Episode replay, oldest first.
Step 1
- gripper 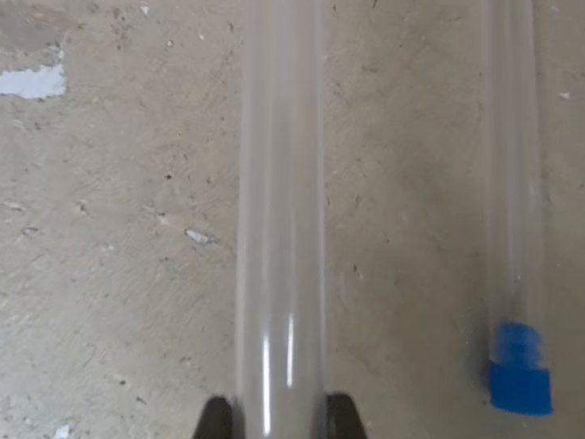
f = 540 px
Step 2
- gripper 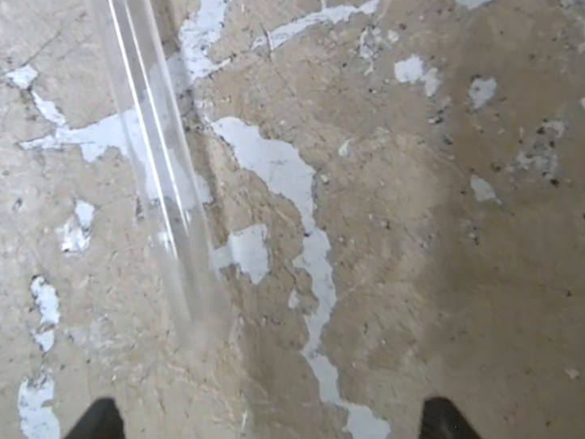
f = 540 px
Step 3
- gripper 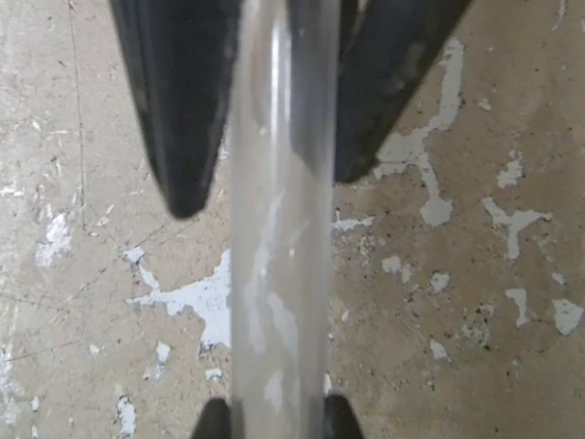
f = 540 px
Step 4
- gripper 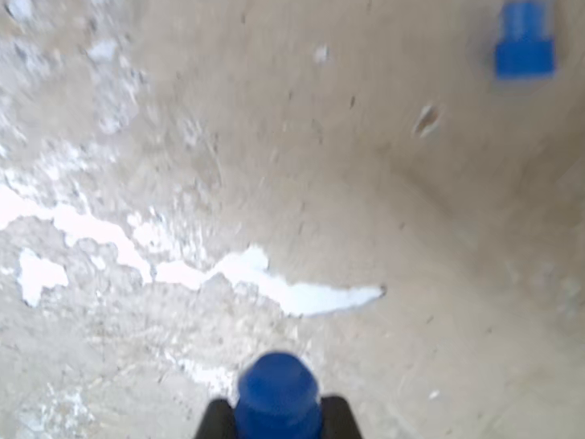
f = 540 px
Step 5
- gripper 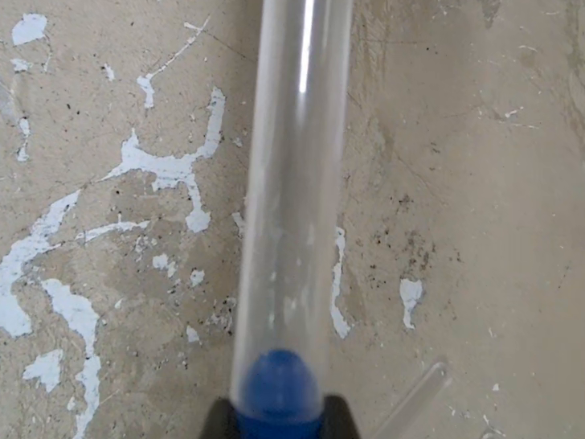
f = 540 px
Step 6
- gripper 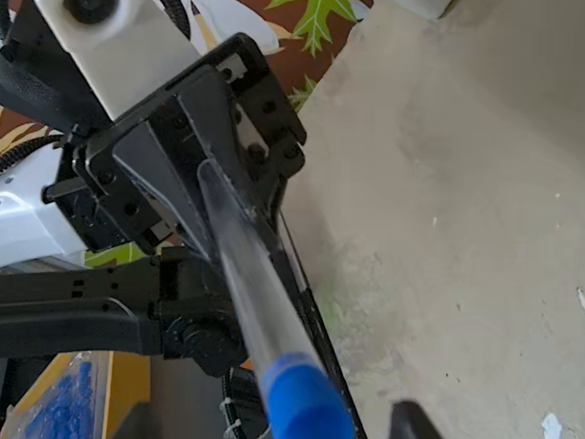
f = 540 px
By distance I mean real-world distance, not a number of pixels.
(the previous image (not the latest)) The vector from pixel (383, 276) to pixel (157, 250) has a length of 154mm.
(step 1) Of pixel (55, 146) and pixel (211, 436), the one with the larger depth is pixel (55, 146).
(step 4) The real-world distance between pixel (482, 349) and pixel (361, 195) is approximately 63mm.
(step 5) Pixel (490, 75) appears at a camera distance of 417mm.
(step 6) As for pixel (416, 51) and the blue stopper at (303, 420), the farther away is pixel (416, 51).
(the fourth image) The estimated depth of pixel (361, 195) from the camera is 170mm.
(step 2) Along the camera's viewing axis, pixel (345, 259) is 158mm out.
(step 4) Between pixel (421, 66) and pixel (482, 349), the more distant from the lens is pixel (482, 349).
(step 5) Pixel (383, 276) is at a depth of 359mm.
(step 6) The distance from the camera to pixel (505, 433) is 369mm.
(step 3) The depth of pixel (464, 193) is 225mm.
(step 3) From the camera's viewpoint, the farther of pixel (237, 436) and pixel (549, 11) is pixel (549, 11).
